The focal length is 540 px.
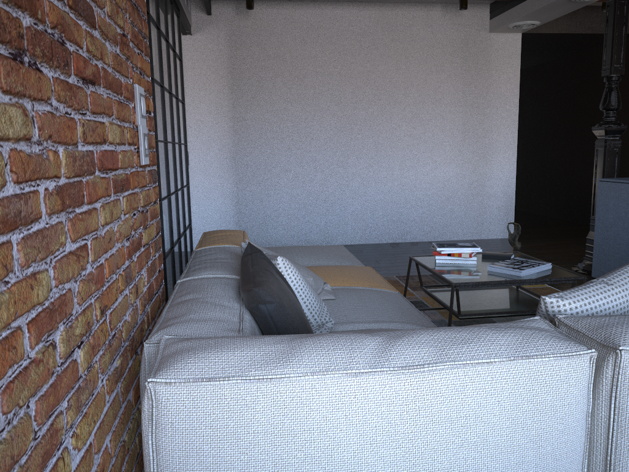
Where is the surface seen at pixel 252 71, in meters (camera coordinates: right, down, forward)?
(-0.69, -1.86, 6.03)

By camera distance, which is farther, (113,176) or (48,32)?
(113,176)

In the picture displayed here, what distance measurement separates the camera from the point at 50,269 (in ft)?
3.14

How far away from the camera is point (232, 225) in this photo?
6.28 m

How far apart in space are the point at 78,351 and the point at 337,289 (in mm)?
1748

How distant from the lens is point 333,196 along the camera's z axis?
6.37m

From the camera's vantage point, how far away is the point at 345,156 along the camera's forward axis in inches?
249

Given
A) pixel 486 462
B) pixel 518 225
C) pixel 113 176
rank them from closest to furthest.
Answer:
pixel 486 462, pixel 113 176, pixel 518 225

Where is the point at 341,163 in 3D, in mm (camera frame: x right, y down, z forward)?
(310, -886, 6322)

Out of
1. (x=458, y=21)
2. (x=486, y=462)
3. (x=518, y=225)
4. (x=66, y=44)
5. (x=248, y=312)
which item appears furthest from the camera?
(x=458, y=21)

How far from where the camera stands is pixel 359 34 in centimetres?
612

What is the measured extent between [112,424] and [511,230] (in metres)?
6.17

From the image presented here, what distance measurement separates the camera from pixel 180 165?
182 inches

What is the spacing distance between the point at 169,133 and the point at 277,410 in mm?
3263

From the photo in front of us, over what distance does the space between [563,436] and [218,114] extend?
213 inches

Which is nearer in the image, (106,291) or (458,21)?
(106,291)

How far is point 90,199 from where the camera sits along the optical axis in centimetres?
121

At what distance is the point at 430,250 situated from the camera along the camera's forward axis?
600 cm

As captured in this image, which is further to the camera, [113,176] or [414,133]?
[414,133]

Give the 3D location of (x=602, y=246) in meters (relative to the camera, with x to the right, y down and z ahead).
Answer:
(2.35, 0.05, 4.44)

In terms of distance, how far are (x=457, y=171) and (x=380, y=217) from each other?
1080 mm

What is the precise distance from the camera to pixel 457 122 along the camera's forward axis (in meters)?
6.42

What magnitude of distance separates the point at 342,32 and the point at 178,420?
223 inches
